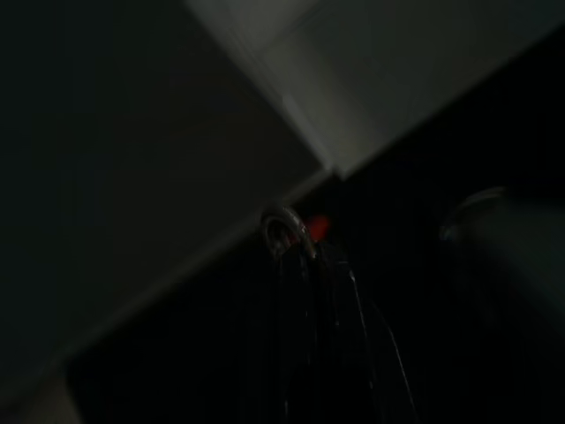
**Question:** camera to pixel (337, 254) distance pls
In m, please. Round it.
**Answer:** I'd estimate 0.08 m.

